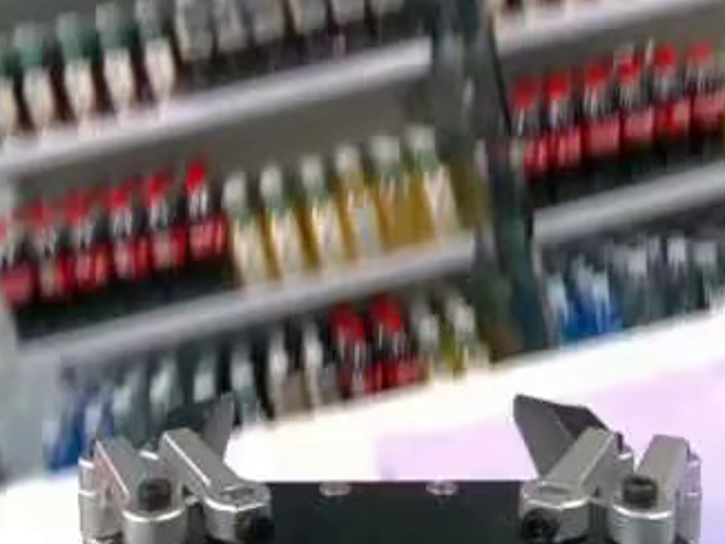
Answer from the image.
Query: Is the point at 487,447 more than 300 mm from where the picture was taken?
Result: Yes.
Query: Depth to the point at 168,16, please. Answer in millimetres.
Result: 1285 mm.
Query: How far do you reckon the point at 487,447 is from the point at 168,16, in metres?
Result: 1.082 m.
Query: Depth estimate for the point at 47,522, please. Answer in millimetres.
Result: 499 mm.
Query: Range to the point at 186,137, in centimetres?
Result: 156.0 cm.
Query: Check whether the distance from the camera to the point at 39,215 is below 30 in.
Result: No.
